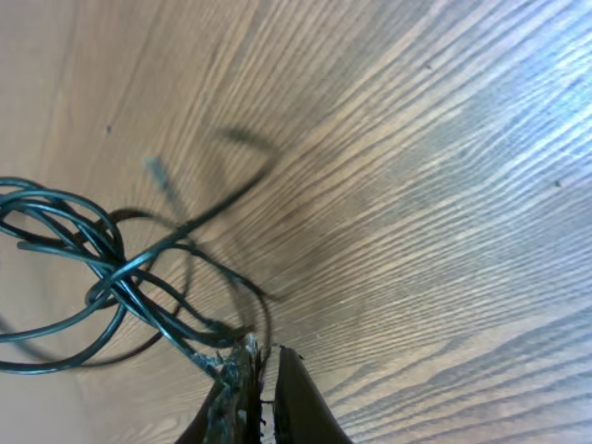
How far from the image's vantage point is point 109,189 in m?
0.546

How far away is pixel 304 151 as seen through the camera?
0.292 metres

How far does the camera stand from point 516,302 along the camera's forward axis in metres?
0.214

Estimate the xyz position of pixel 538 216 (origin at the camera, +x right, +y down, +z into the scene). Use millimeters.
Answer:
(117, -3, 199)

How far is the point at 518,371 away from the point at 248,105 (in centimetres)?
25.7

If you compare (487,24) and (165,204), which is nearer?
(487,24)

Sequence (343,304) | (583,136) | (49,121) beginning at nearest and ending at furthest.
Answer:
(583,136), (343,304), (49,121)

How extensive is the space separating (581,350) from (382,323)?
109 millimetres

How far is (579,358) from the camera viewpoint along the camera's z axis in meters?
0.199

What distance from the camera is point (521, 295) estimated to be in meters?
0.211

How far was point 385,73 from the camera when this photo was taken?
9.39 inches

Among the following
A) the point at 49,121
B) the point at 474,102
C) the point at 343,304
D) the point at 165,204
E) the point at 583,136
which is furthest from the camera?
the point at 49,121

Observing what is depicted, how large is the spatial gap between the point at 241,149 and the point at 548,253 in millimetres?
232

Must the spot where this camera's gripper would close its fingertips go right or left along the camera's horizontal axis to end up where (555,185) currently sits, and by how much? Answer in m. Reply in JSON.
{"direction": "right", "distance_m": 0.126}

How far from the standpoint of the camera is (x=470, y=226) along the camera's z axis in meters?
0.222

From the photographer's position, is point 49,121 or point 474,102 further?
point 49,121

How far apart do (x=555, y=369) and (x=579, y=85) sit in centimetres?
13.6

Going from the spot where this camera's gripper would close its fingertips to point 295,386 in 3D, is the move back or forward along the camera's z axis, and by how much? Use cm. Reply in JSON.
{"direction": "back", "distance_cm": 2.2}

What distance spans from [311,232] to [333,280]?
0.128ft

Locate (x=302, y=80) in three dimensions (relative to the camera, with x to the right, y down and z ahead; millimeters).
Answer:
(4, -99, 281)

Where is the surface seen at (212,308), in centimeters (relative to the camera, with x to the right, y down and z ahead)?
(-8.7, 9.1, 41.5)

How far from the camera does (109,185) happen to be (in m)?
0.543

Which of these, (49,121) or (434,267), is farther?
(49,121)

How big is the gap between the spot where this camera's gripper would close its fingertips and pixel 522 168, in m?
0.167

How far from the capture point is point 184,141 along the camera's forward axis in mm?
394

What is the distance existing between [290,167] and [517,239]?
0.159m

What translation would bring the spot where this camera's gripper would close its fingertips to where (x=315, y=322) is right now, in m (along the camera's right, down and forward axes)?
(0.020, 0.045, 0.222)
